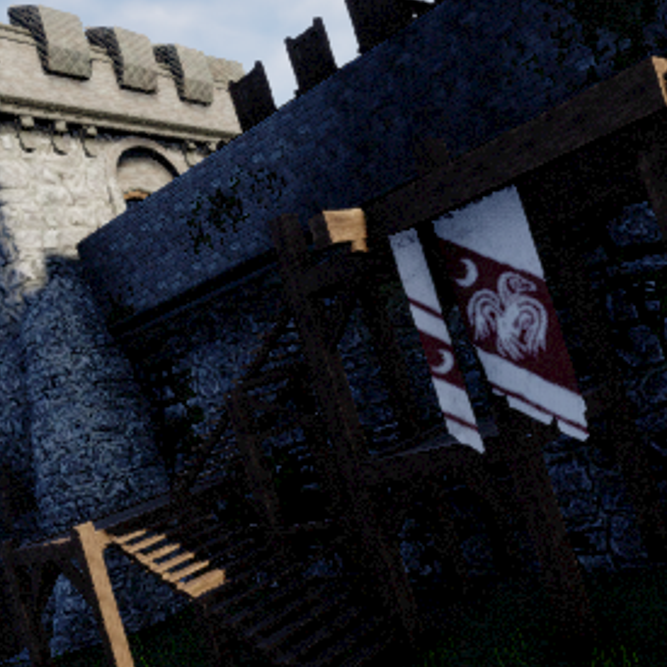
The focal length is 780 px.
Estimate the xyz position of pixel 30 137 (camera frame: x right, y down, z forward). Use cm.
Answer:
(-789, -531, 2203)

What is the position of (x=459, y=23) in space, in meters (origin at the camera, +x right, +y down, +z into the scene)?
(2.21, -5.31, 12.93)

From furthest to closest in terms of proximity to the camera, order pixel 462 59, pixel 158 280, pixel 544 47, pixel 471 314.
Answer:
pixel 158 280, pixel 462 59, pixel 544 47, pixel 471 314

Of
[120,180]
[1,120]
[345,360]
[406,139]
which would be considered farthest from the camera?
[120,180]

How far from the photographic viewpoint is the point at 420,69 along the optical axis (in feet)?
44.7

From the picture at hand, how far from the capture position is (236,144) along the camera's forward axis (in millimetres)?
17254

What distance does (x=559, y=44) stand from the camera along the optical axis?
1175 centimetres

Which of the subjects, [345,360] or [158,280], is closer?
[345,360]

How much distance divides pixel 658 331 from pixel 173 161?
18.5m

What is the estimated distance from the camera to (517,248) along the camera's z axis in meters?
7.82

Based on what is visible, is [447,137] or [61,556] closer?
[447,137]

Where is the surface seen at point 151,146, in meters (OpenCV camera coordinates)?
(-5.55, -5.99, 25.60)

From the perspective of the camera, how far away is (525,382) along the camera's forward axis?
8009 millimetres

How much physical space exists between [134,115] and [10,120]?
394cm

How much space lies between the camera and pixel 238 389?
14.0m

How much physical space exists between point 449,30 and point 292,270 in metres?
5.05

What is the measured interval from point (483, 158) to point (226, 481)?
1079 centimetres

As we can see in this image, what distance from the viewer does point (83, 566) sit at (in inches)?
561

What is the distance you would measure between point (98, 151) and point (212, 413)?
9.07m

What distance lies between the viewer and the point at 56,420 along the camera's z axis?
20463mm

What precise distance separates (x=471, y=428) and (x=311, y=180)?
8.77 meters

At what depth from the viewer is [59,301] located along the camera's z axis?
21.1m
